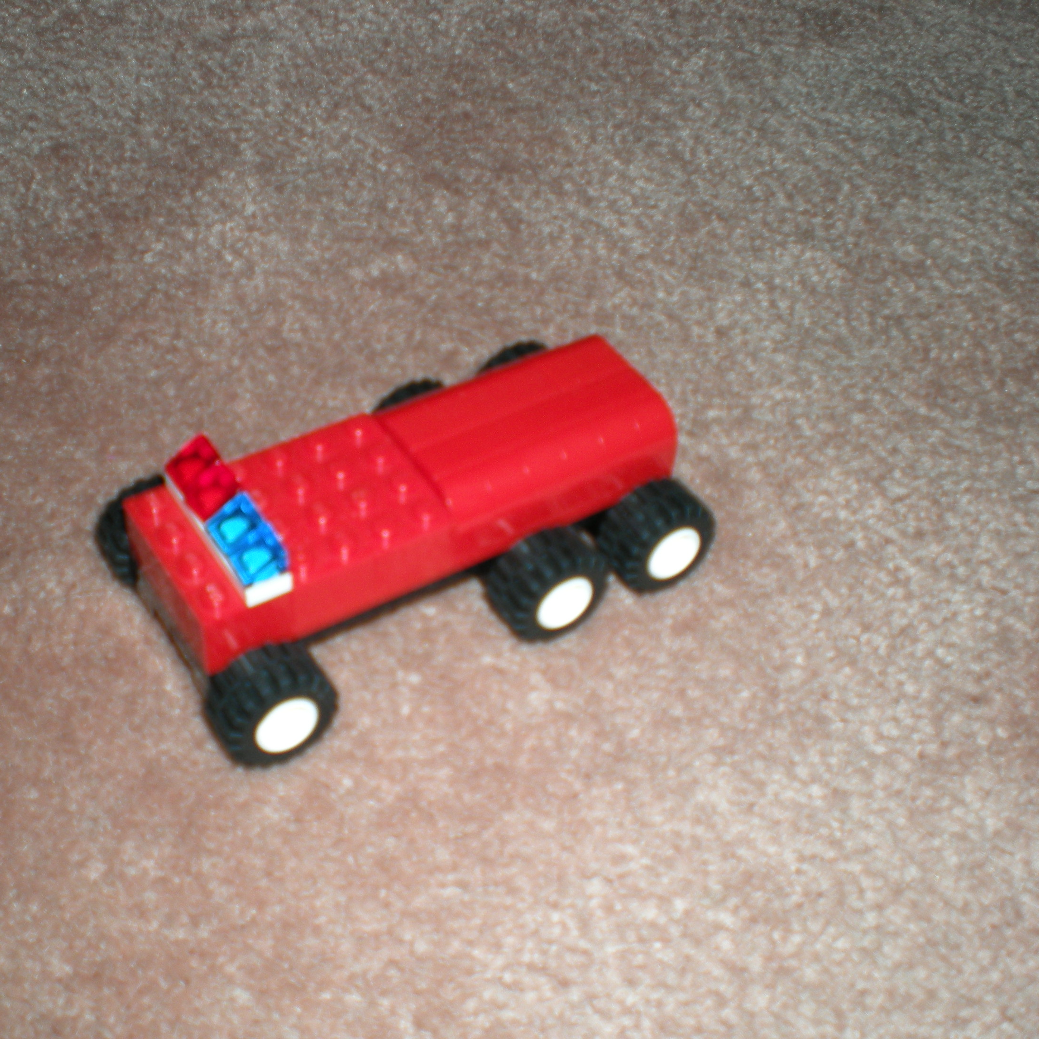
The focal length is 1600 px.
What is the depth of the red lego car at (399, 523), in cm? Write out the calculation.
Edge pixels: (167, 631), (668, 404)
Actual span ≈ 10.0 cm
Apparent span = √((668 - 167)² + (631 - 404)²) = 550 px
Distance = focal length · actual span / apparent span = 1600 · 10.0 / 550 = 29.1 cm
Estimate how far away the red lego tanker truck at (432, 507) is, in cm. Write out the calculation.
Edge pixels: (168, 628), (666, 402)
Actual span ≈ 10.0 cm
Apparent span = √((666 - 168)² + (628 - 402)²) = 547 px
Distance = focal length · actual span / apparent span = 1600 · 10.0 / 547 = 29.3 cm
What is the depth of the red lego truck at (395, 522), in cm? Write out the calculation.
Edge pixels: (164, 629), (664, 399)
Actual span ≈ 10.1 cm
Apparent span = √((664 - 164)² + (629 - 399)²) = 550 px
Distance = focal length · actual span / apparent span = 1600 · 10.1 / 550 = 29.4 cm
